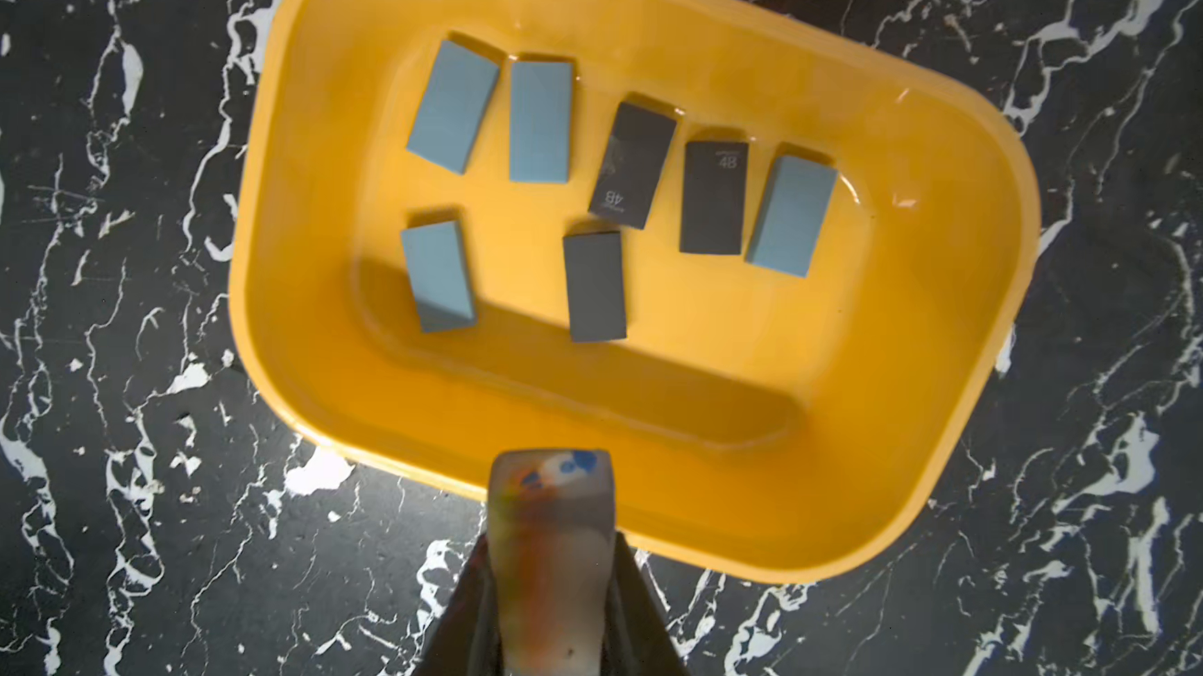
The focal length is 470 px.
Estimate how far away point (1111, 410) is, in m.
0.225
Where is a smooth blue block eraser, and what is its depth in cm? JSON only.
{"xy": [462, 81], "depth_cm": 18.9}
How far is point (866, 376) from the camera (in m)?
0.204
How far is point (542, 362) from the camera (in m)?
0.217
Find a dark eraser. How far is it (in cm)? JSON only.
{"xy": [717, 159], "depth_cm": 19.5}
